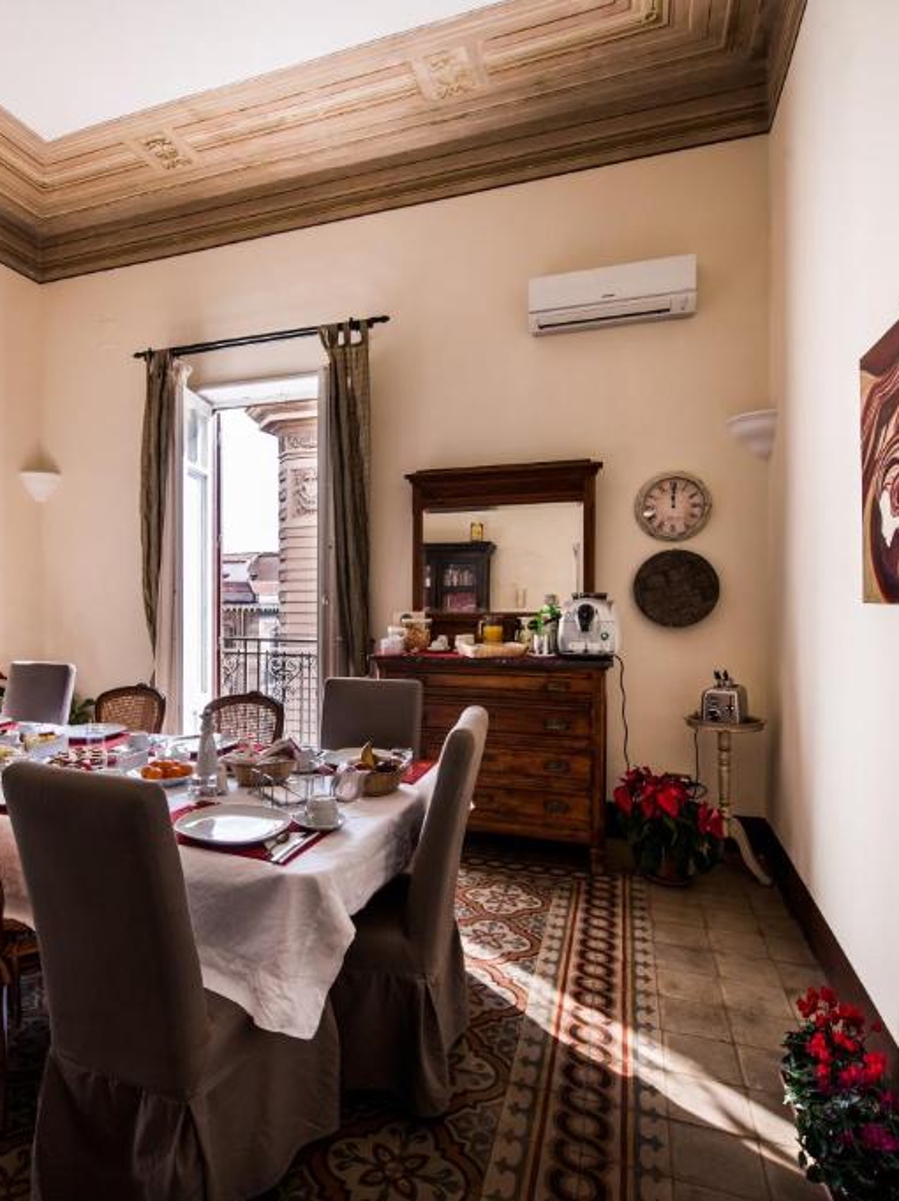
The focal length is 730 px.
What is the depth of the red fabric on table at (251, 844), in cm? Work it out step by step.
Opposite edges: (175, 814), (313, 846)
Actual span ~ 31.9 cm
Span in pixels = sqrt((313 - 175)**2 + (846 - 814)**2) = 142 px
Distance = focal length * actual span / span in pixels = 730 * 31.9 / 142 = 164.0 cm
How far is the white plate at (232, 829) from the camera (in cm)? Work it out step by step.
Opposite edges: (173, 826), (291, 826)
Actual span ~ 28.7 cm
Span in pixels = 291 - 173 = 118 px
Distance = focal length * actual span / span in pixels = 730 * 28.7 / 118 = 177.6 cm
